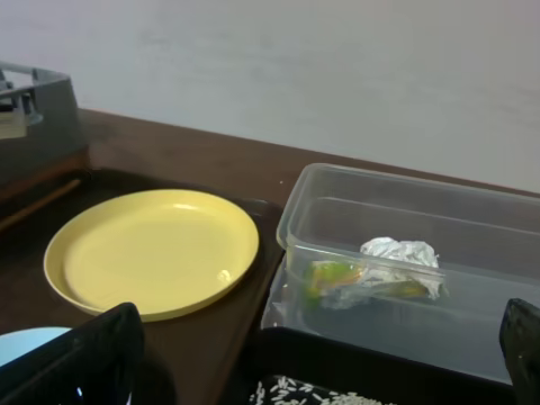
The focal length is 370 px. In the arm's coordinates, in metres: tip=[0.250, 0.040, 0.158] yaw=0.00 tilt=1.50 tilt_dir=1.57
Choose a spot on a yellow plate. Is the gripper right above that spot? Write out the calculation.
Yellow plate: at (155, 251)
Going straight down, the gripper lands: below the picture
Offset right in the picture: about -0.145 m
Offset up in the picture: about 0.223 m
Picture right, in the arm's axes = (cos(yaw), sin(yaw)) = (cos(0.00), sin(0.00)) = (1.000, 0.000)
Picture up, in the arm's axes = (-sin(yaw), cos(yaw)) = (0.000, 1.000)
Move = offset right * picture right + offset up * picture up = -0.145 * (1.000, 0.000) + 0.223 * (0.000, 1.000) = (-0.145, 0.223) m
New position = tip + move = (0.250, 0.040) + (-0.145, 0.223) = (0.105, 0.263) m
Length of the move = sqrt((-0.145)^2 + 0.223^2) = 0.266 m
Lined up (within 0.02 m)? 0.266 >= 0.02, so no
